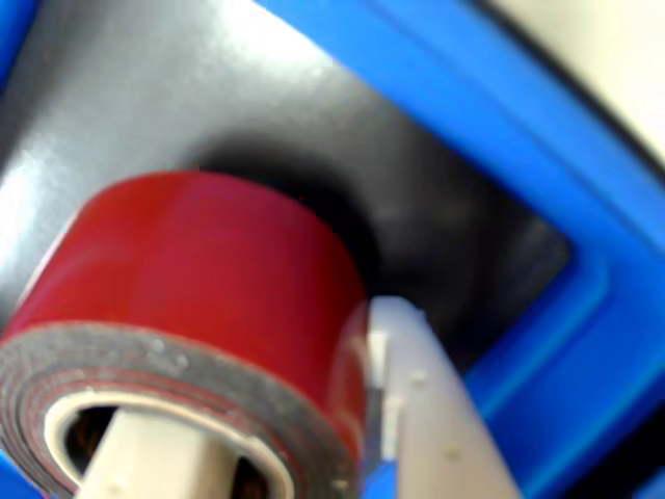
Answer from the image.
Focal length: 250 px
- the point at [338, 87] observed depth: 10.3 centimetres.
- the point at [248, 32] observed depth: 9.7 centimetres.
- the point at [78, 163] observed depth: 11.5 centimetres.
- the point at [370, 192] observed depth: 11.7 centimetres.
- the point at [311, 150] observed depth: 11.1 centimetres.
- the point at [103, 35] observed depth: 9.8 centimetres.
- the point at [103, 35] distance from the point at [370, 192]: 12.4 centimetres.
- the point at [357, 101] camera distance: 10.5 centimetres.
